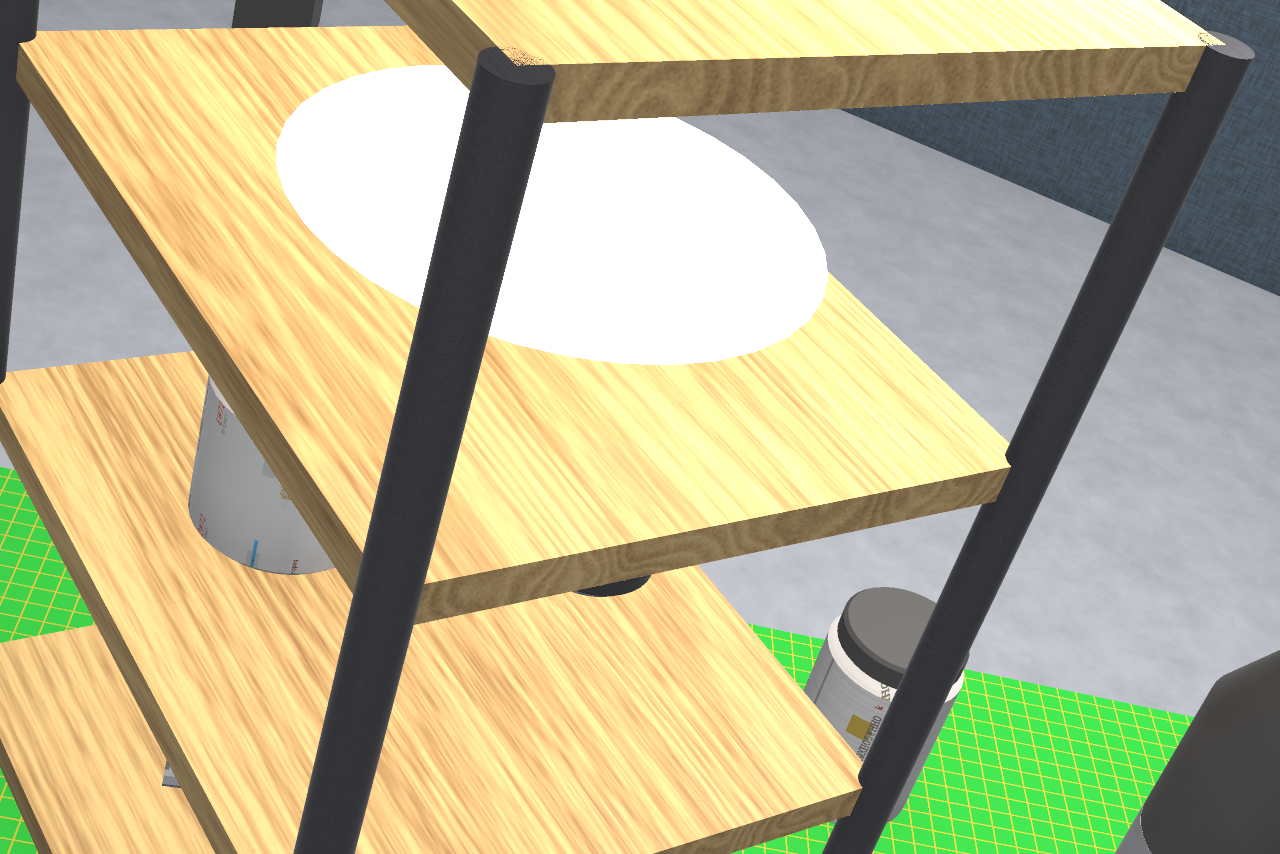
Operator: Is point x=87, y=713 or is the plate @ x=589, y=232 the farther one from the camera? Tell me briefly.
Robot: Looks like point x=87, y=713.
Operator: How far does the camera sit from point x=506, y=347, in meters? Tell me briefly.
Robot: The depth is 0.707 meters.
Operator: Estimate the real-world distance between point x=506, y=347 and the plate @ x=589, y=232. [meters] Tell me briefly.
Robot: Roughly 0.096 meters in a straight line.
